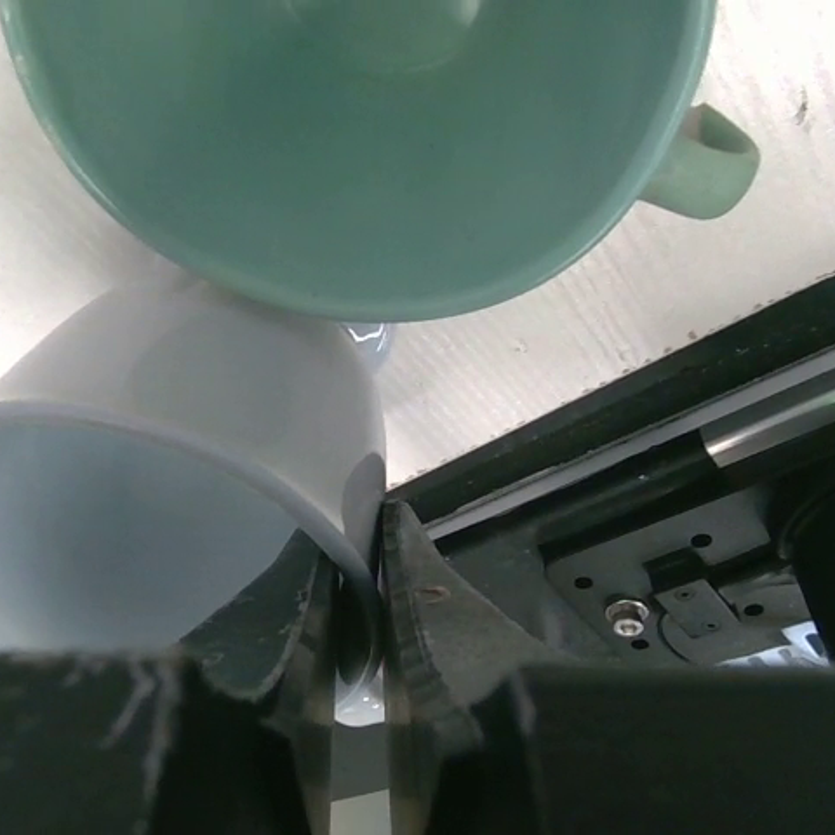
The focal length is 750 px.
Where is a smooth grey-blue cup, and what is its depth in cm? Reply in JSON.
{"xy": [136, 472], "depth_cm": 16.0}
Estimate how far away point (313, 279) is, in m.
0.126
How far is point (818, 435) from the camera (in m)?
0.204
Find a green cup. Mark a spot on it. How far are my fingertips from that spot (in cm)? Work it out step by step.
Where the fingertips would meet: at (361, 514), depth ≈ 14.9 cm
Green cup: at (360, 157), depth ≈ 14.2 cm
Forward = object depth - fingertip depth = 14.2 - 14.9 = -0.7 cm
Right of the fingertips ≈ 0.0 cm
Down from the fingertips ≈ -6.8 cm
Distance = √(forward² + right² + down²) = √((-0.7)² + 0.0² + (-6.8)²) = 6.8 cm
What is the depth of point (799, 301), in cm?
18.3
